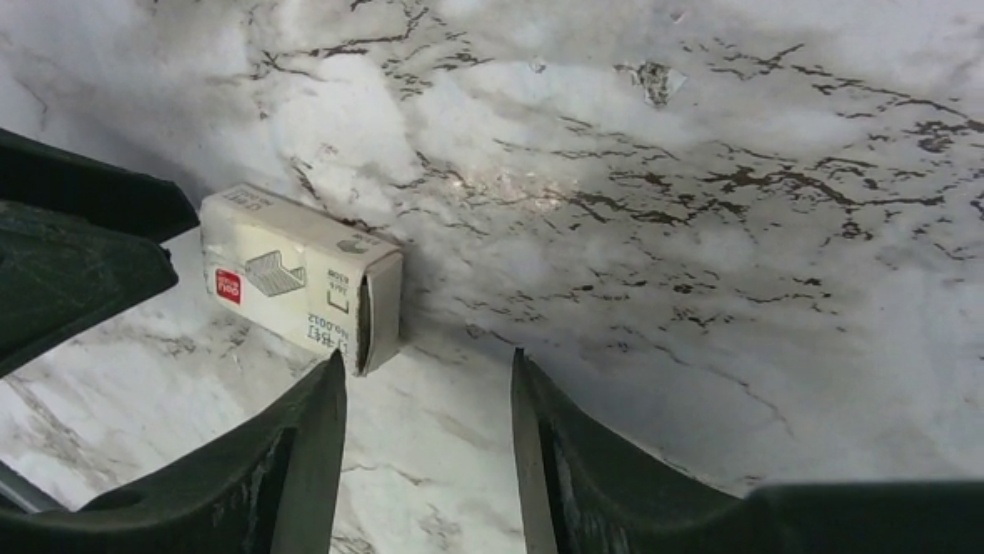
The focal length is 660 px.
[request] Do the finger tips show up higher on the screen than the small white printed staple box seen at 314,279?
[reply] no
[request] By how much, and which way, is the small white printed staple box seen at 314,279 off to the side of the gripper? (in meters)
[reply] left: 0.027 m
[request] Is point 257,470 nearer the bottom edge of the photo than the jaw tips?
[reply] yes
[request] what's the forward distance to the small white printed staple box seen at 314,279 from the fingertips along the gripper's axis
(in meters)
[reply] 0.021 m
